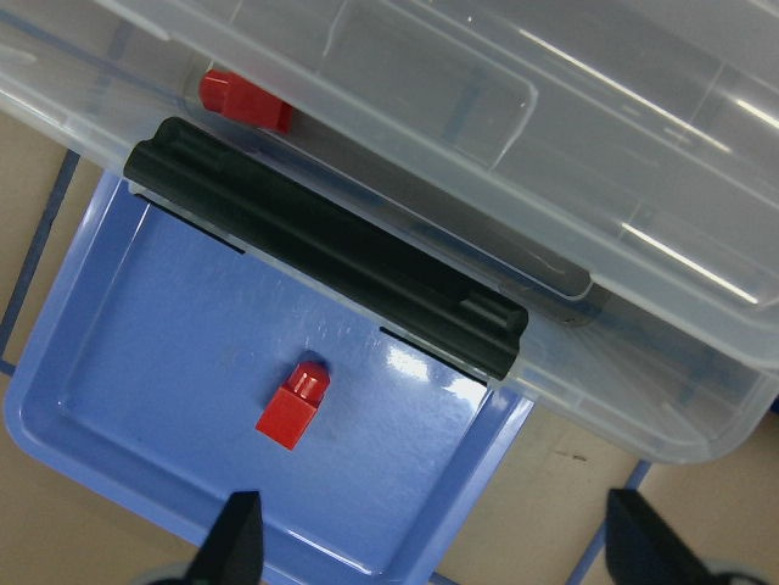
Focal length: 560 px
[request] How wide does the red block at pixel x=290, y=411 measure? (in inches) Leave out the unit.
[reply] 1.2
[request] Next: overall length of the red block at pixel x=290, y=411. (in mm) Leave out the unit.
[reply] 61
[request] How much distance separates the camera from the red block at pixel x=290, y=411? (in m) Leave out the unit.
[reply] 0.395
